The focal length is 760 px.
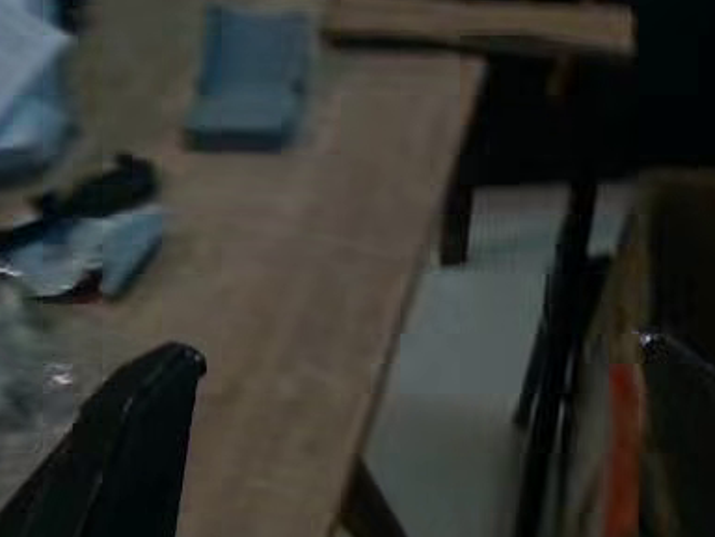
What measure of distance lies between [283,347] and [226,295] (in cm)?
3.2

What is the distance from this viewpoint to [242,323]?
0.258 m

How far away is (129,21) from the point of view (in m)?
0.415

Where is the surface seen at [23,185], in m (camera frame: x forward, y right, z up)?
(0.303, -0.132, 0.033)

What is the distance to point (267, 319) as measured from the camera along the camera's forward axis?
0.260 metres

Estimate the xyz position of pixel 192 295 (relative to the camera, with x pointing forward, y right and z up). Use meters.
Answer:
(0.267, -0.057, -0.009)

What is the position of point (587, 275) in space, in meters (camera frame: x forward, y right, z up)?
(0.648, 0.194, -0.005)

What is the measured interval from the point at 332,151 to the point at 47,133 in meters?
0.116

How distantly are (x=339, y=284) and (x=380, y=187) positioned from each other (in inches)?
2.30

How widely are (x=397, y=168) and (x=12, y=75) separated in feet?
0.523

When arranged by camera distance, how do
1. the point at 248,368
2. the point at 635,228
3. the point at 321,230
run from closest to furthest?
the point at 248,368 → the point at 321,230 → the point at 635,228

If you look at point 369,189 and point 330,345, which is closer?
point 330,345

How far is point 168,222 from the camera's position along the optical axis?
295 mm

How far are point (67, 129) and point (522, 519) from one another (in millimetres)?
597

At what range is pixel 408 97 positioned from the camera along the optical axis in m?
0.360

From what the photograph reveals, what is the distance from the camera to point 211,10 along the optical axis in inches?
16.26

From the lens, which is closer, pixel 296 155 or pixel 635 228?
pixel 296 155

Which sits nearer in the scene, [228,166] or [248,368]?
[248,368]

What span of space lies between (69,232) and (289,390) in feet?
0.350

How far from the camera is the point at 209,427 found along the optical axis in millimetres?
228

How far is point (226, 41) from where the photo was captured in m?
0.377

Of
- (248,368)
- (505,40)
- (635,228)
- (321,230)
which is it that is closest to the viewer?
(248,368)

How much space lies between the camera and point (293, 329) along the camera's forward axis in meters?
0.257
